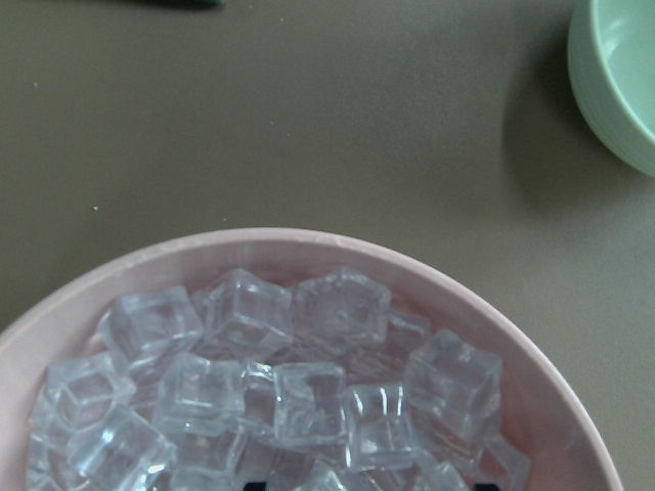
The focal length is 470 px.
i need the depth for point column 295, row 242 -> 0.13 metres
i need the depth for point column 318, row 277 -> 0.16 metres
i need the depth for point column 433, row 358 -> 0.15 metres
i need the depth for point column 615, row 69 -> 0.23 metres
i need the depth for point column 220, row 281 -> 0.16 metres
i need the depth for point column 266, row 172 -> 0.23 metres
